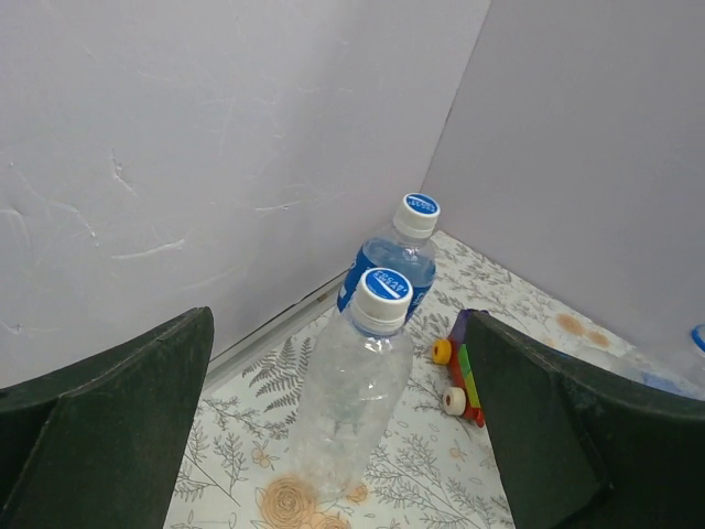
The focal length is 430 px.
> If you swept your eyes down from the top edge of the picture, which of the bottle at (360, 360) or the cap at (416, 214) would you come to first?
The cap
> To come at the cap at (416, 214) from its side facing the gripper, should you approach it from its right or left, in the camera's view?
Left
